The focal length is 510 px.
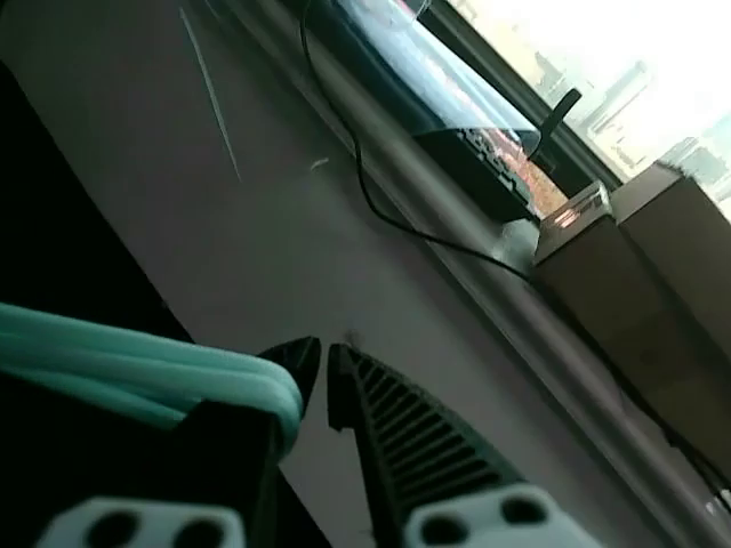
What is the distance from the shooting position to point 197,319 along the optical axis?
41.5cm

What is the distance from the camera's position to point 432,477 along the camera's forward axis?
8.8 cm
